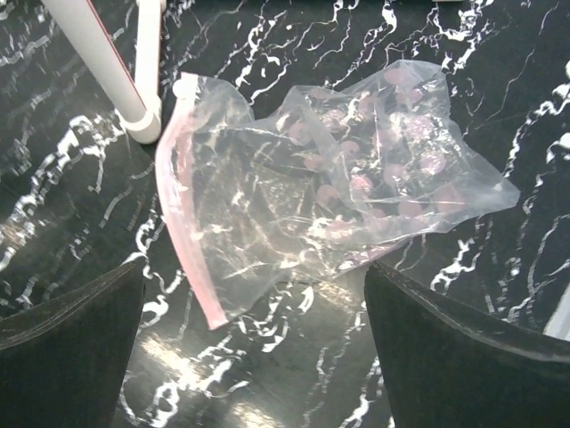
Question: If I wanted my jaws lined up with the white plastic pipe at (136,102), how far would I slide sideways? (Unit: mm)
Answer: 104mm to the left, more or less.

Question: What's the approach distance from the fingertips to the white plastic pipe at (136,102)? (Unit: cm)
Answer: Approx. 21.8cm.

